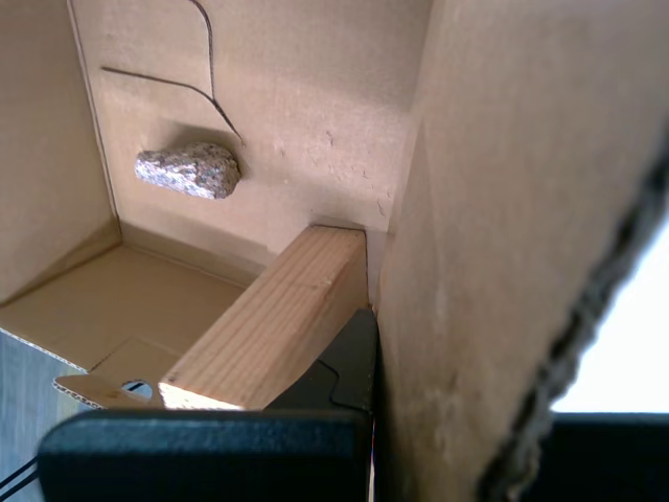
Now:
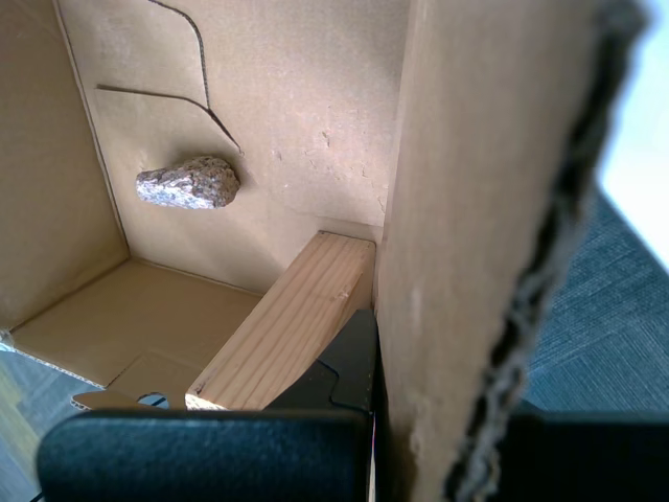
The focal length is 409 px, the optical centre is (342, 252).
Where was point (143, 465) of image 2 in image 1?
on the gripper
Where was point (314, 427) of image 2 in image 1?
on the gripper
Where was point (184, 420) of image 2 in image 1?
on the gripper
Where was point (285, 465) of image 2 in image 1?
on the gripper
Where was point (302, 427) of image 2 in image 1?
on the gripper
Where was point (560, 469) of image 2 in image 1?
on the gripper
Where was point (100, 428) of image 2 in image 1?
on the gripper
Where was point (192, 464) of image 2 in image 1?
on the gripper
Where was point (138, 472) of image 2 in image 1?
on the gripper
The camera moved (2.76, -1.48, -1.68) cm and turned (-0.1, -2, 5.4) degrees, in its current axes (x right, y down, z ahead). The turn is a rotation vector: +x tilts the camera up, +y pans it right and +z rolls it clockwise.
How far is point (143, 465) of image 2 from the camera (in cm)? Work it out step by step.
Same point in image 1: it moves with the camera, so can't triangulate
Depth ≈ 3.6 cm
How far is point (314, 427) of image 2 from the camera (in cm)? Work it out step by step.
Same point in image 1: it moves with the camera, so can't triangulate
Depth ≈ 3.5 cm
